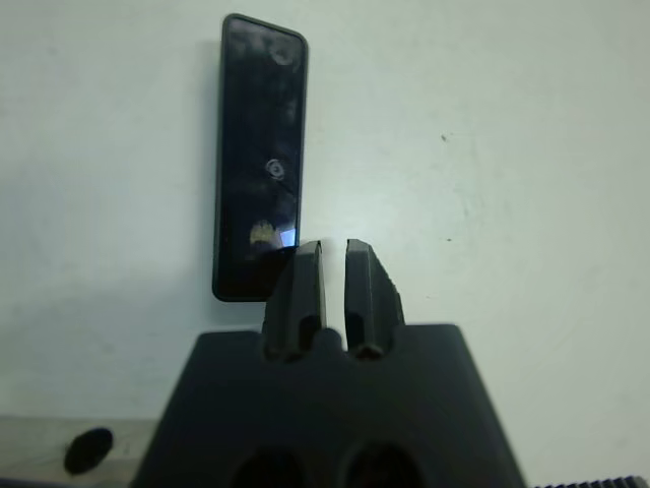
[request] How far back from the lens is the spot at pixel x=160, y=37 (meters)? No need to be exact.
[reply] Roughly 0.10 m.
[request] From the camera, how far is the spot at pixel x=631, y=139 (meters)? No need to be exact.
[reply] It's 0.21 m away.
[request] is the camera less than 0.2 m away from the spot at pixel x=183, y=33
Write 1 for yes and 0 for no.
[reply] 1
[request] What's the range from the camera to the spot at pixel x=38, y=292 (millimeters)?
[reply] Its depth is about 90 mm.
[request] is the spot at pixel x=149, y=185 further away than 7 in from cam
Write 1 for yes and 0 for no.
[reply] 0
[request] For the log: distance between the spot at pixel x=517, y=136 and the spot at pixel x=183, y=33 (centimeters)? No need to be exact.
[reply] It's about 16 cm.
